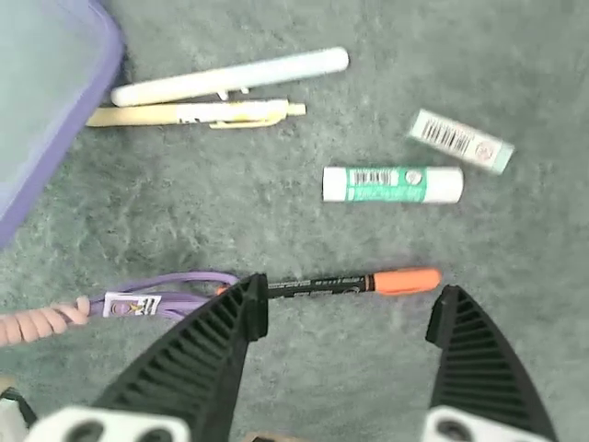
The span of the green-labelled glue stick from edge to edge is 0.021 m.
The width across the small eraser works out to 0.019 m.
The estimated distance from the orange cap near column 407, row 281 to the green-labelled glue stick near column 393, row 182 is 0.062 m.
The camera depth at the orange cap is 0.257 m.
